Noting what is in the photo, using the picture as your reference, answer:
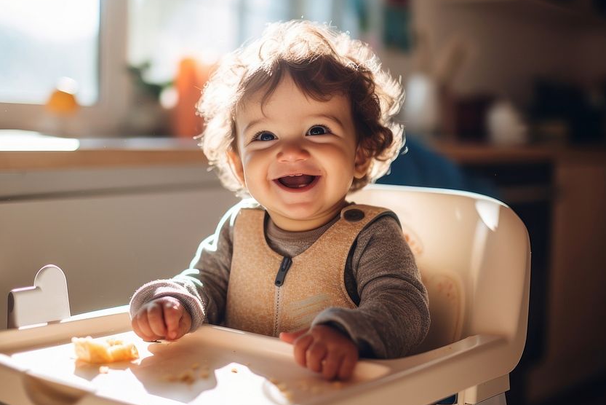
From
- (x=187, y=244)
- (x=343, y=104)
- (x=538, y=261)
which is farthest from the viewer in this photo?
(x=538, y=261)

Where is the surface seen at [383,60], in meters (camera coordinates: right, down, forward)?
(0.31, -0.55, 2.75)

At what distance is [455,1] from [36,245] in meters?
2.38

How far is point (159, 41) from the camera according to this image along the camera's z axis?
2037 mm

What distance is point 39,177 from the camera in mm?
1171

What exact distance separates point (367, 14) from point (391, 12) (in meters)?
0.13

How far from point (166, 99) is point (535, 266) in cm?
130

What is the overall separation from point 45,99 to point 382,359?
130 cm

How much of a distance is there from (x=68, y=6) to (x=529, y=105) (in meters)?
2.51

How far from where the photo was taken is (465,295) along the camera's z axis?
90cm

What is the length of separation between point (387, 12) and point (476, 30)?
67 centimetres

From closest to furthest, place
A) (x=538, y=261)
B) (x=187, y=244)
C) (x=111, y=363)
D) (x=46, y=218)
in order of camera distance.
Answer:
(x=111, y=363) → (x=46, y=218) → (x=187, y=244) → (x=538, y=261)

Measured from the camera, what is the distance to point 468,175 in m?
2.18

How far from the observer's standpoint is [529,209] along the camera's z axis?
2.33 m

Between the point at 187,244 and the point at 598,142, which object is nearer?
the point at 187,244

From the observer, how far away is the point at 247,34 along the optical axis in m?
2.31

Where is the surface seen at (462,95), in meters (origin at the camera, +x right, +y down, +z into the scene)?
(0.70, -0.47, 3.11)

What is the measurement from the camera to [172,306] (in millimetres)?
802

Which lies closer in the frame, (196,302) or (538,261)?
(196,302)

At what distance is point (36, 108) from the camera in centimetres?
169

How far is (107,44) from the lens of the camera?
1.87 metres

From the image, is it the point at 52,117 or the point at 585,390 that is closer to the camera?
the point at 52,117

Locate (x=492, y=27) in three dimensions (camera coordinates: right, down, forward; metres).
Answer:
(0.90, -0.83, 3.34)
